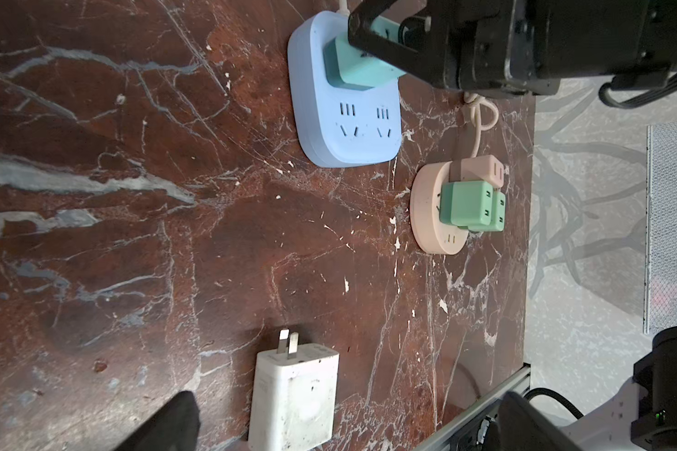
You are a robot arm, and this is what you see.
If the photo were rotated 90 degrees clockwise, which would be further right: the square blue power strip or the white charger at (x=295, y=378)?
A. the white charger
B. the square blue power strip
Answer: B.
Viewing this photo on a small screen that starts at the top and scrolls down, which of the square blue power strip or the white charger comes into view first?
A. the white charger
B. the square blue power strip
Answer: B.
